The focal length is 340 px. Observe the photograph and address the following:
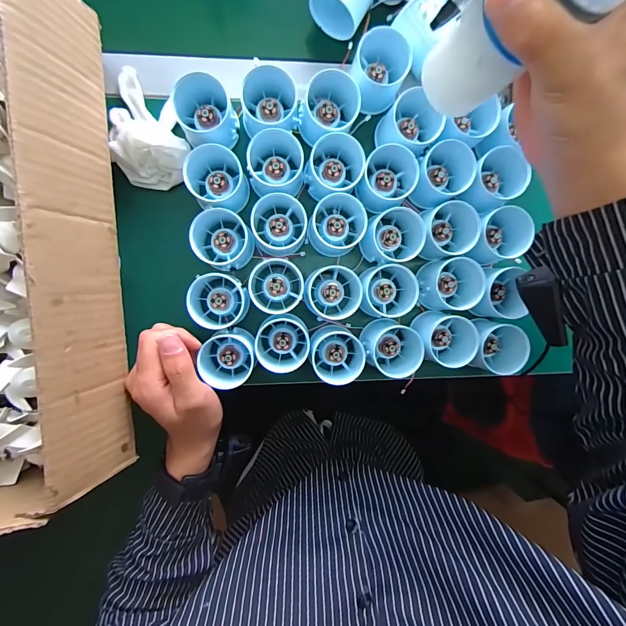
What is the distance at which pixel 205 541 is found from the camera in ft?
1.261

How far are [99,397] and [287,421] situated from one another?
32.2 centimetres

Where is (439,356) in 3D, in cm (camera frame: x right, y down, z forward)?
(13.8, 4.8, 37.6)

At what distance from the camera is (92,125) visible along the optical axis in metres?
0.285

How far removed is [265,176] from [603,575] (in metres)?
0.450

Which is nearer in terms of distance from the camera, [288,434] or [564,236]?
[564,236]

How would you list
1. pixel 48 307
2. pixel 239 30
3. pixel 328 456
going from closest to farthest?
pixel 48 307 → pixel 328 456 → pixel 239 30

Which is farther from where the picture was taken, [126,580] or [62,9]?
[126,580]

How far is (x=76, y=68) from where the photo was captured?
0.270 metres

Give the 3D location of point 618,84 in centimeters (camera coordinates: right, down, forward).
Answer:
(17.1, -12.8, 19.3)

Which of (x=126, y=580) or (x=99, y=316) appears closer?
(x=99, y=316)

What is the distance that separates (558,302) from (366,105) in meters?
0.257

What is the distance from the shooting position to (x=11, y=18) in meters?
0.225

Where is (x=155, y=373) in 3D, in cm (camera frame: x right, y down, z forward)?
(-13.2, 5.0, 28.6)

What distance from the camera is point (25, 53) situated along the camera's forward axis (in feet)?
0.761

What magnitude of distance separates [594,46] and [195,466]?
42.0 centimetres

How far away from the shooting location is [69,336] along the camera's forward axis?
25.8cm

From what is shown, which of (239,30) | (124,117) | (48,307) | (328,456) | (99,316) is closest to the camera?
(48,307)

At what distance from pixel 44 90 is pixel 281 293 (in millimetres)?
236

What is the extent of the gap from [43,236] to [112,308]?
8.0 centimetres

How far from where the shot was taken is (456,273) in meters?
0.374

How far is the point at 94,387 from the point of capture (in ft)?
0.917

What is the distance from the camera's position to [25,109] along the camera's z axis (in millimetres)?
233
